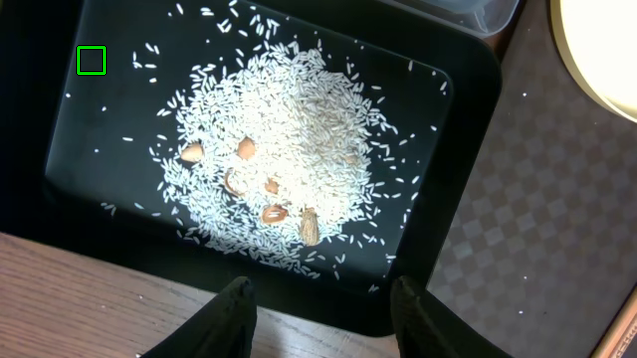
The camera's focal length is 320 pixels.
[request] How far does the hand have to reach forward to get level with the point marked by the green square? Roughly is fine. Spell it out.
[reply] one hundred fifty millimetres
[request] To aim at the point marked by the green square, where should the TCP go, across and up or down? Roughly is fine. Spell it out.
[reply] one hundred forty-nine millimetres left; fifty millimetres up
